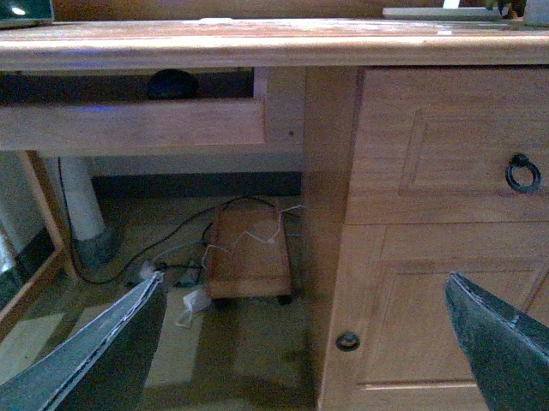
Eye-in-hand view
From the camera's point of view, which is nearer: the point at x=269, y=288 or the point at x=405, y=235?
point at x=405, y=235
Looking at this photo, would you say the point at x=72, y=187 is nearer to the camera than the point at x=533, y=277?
nope
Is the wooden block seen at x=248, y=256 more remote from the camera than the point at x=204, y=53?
yep
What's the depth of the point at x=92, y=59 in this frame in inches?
12.5
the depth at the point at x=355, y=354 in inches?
23.5
